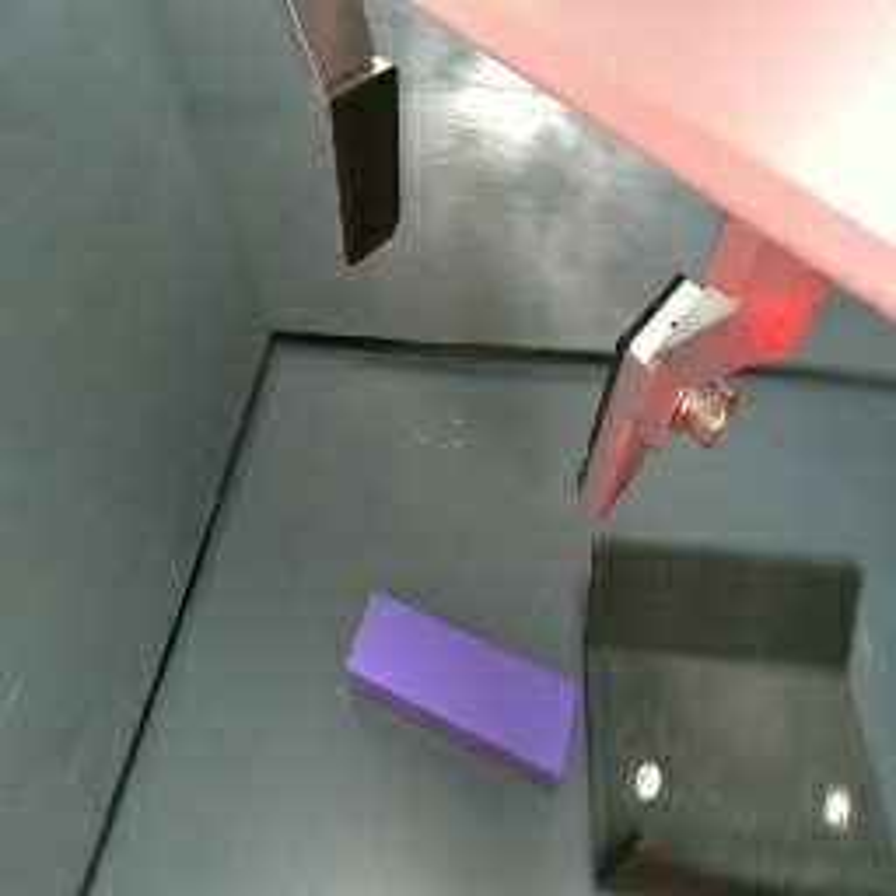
### From end to end, how long is the purple bar? (Unit: inches)
about 3.9 inches

